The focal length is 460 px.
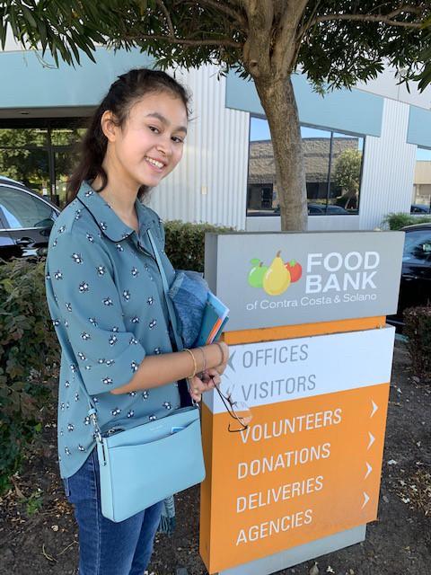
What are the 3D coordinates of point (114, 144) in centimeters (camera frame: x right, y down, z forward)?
(-28, -40, 127)

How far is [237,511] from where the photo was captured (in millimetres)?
1917

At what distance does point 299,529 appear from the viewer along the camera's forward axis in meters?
2.08

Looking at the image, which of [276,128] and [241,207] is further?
[241,207]

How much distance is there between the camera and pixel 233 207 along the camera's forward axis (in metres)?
10.3

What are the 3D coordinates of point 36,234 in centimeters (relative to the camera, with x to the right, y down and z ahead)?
(-211, -62, 538)

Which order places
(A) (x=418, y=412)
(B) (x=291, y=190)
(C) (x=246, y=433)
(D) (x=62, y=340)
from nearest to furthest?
(D) (x=62, y=340)
(C) (x=246, y=433)
(B) (x=291, y=190)
(A) (x=418, y=412)

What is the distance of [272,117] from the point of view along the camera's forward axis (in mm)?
2572

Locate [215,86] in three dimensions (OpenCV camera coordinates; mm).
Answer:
(-9, -4214, 9609)

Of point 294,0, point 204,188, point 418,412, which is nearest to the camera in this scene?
point 294,0

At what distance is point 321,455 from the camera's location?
2066 millimetres

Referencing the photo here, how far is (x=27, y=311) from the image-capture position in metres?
2.12

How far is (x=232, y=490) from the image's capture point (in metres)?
1.89

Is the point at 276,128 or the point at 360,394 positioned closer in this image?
the point at 360,394

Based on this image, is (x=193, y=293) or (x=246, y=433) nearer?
(x=193, y=293)

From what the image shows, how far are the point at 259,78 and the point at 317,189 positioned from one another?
33.9 ft

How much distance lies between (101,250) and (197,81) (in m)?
9.27

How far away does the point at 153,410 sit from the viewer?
51.1 inches

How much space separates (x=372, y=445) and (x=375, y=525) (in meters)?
0.57

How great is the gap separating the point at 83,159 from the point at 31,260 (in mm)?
3375

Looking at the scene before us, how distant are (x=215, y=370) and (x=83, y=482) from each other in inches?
19.0

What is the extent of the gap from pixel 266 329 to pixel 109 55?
885 cm

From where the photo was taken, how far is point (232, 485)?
1.88 meters
